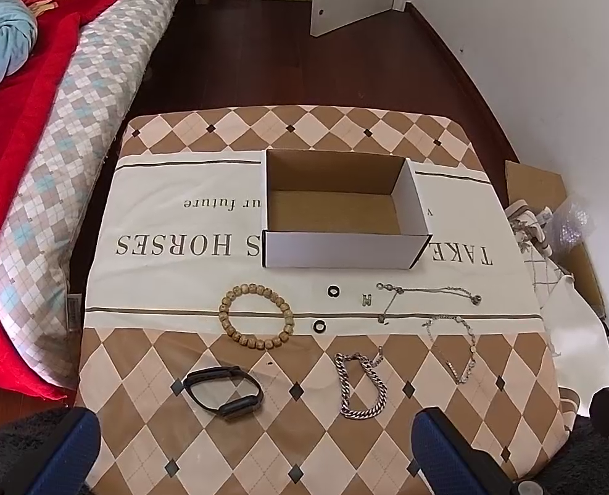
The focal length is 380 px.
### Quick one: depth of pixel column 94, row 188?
0.548 metres

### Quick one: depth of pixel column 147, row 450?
0.306 metres

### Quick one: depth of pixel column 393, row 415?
0.354 metres

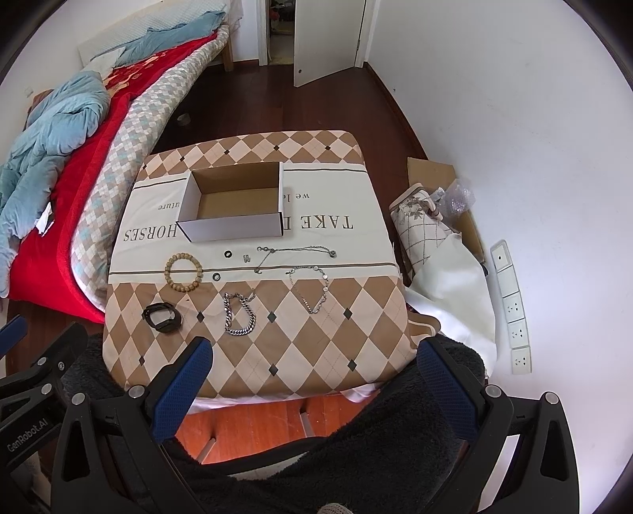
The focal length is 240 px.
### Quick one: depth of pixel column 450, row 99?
0.767 metres

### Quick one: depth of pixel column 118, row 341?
0.330 metres

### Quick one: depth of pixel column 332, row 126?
1.234 metres

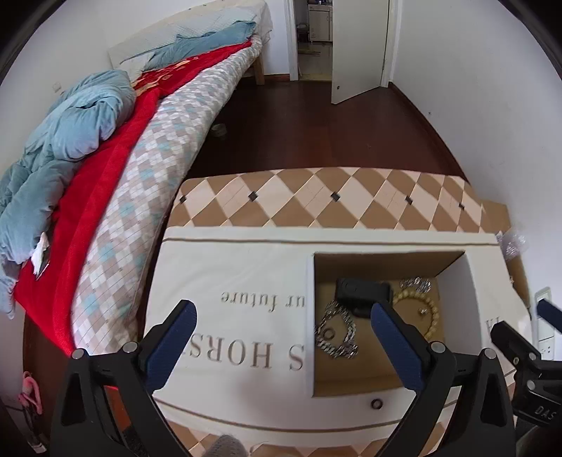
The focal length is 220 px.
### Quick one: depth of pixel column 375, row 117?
1.210 metres

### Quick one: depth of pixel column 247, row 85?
1.617 metres

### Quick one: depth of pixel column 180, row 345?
0.084 metres

